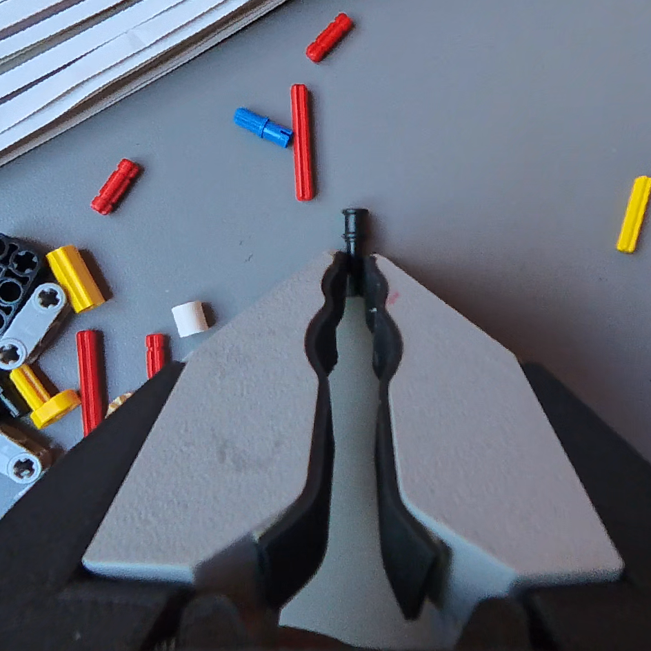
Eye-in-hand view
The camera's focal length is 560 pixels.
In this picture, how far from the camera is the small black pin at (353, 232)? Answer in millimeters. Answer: 150 millimeters
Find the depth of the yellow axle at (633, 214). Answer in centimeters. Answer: 15.9 centimeters
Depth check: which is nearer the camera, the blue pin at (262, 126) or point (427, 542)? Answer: Point (427, 542)
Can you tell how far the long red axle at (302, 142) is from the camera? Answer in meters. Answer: 0.149 meters
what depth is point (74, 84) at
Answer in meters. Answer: 0.140 meters
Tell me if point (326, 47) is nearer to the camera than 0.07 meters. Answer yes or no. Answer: No
